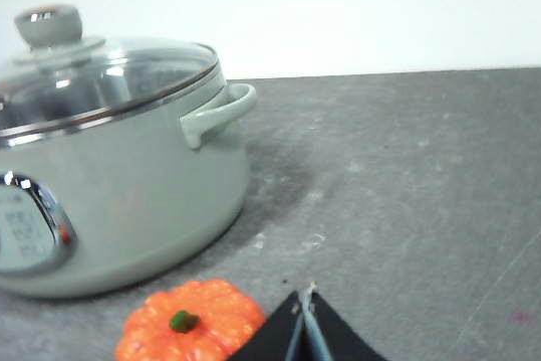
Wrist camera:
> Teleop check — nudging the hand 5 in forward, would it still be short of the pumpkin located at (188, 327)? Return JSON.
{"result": false}
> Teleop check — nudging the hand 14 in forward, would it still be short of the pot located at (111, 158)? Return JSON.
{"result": false}
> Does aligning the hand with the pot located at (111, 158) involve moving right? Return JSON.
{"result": false}
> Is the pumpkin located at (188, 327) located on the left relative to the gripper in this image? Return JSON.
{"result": true}
